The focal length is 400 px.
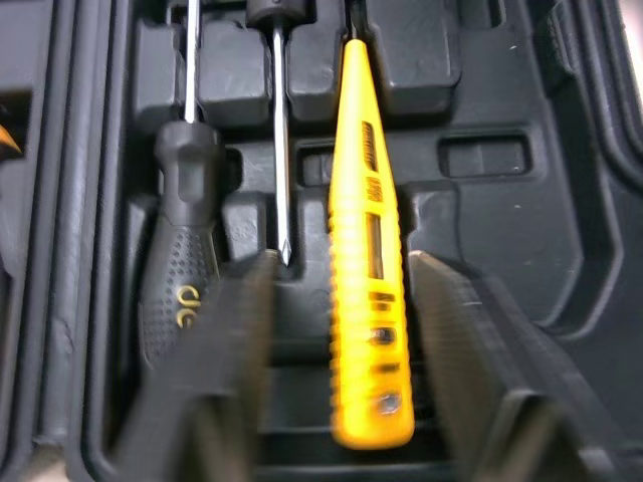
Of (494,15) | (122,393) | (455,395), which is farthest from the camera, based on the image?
(494,15)

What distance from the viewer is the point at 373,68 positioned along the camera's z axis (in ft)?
0.38

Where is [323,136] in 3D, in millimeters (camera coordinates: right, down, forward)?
(1, -31, 121)

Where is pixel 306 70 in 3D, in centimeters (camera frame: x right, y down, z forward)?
(-0.4, -4.7, 11.2)

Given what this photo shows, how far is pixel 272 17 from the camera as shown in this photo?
0.12 metres

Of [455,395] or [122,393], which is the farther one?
[122,393]

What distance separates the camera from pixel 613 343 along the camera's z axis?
0.317 feet

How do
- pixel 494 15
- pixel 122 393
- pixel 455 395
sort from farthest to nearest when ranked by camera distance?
pixel 494 15 → pixel 122 393 → pixel 455 395

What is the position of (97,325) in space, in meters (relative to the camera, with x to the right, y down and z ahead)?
(-0.053, 0.021, 0.093)

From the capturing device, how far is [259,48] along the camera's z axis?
0.11 metres

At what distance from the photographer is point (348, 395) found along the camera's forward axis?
79mm

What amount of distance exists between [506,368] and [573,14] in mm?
103

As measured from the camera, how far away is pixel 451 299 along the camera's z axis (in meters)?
0.07

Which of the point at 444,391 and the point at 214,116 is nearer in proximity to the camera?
the point at 444,391

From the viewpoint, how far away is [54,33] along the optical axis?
0.11 meters

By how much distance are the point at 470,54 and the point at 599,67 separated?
0.03 meters

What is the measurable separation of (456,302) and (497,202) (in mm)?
56

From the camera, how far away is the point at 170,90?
11.4 cm

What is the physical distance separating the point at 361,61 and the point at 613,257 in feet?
0.28

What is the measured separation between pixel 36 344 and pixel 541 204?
0.449 feet

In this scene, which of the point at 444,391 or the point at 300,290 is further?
the point at 300,290

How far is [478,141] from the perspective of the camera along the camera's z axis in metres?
0.12
